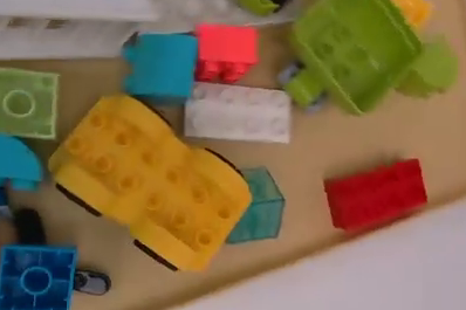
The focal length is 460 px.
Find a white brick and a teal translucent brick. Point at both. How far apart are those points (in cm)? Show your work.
White brick: pixel (238, 114), depth ≈ 26.8 cm
Teal translucent brick: pixel (260, 206), depth ≈ 26.0 cm
Difference in the image plane ≈ 5.5 cm
Depth difference = 26.8 − 26.0 = 0.8 cm
Straight-line distance = √(difference in the image plane² + depth difference²) = √(5.5² + 0.8²) = 5.6 cm
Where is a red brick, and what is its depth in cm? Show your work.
Pixel: (375, 194)
Edge pixels: (330, 210), (423, 183)
Apparent size = √((423 − 330)² + (210 − 183)²) = 97 px
Physical size ≈ 6.6 cm
Depth = focal length × physical size ÷ apparent size = 460 × 6.6 ÷ 97 = 31.3 cm
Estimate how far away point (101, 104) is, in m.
0.235
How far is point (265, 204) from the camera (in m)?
0.260
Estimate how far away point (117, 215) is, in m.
0.223
